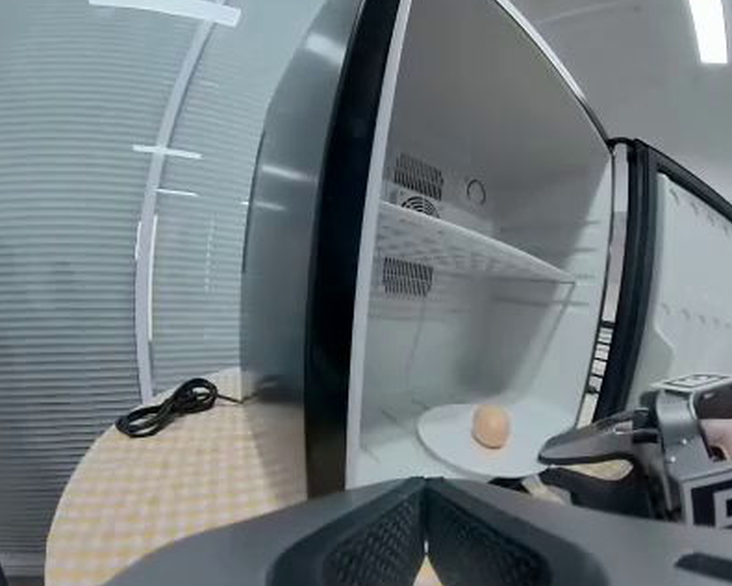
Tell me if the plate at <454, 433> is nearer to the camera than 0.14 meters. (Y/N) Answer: N
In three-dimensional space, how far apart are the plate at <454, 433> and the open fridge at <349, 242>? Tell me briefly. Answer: The Euclidean distance from the plate at <454, 433> to the open fridge at <349, 242> measures 0.251 meters.
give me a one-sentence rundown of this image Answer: A wrist-camera view of an open fridge with an egg on a white plate inside, a gripper at the bottom edge and another gripper-like device at the right.
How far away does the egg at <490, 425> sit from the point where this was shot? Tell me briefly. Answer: In this image, the depth of the egg at <490, 425> is roughly 0.249 meters.
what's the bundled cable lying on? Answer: It's on a table with a yellow and white checkered covering.
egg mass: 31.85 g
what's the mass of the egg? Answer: The egg's mass is 31.85 g.
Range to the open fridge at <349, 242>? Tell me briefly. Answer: From the lens, the open fridge at <349, 242> is about 0.127 meters away.
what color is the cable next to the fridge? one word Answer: Black
